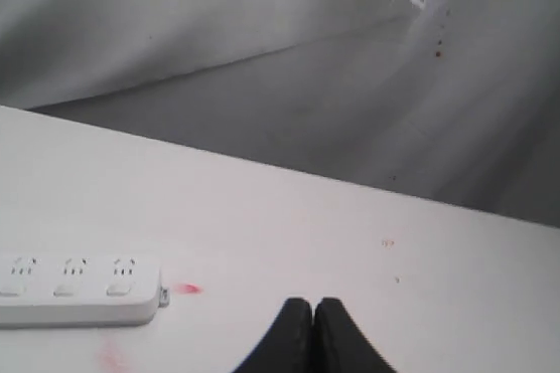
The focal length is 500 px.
**Question:** If the picture were rotated 90 degrees to the right, would the power strip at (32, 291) sit below or above the switch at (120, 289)?
**Answer:** above

**Question:** Where, right or left, would the switch be in a top-bottom flipped copy of the picture?
**Answer:** left

**Question:** Would the power strip be left of centre in a horizontally flipped copy of this image?
**Answer:** no

